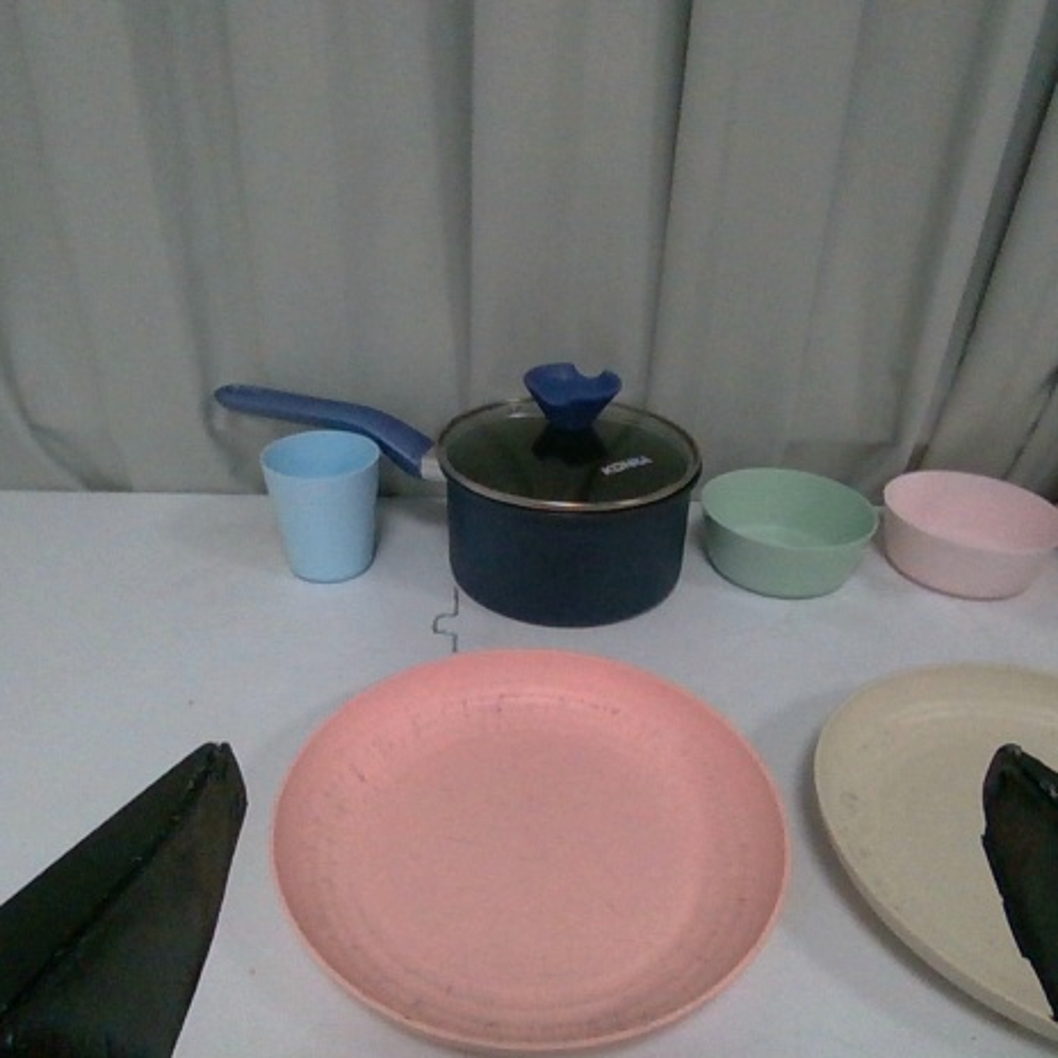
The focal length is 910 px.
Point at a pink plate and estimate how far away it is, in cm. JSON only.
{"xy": [534, 842], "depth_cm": 42.3}
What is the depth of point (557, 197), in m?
0.571
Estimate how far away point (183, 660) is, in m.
0.545
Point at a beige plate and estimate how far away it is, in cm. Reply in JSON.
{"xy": [904, 753], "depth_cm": 46.5}
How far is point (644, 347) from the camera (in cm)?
63.5
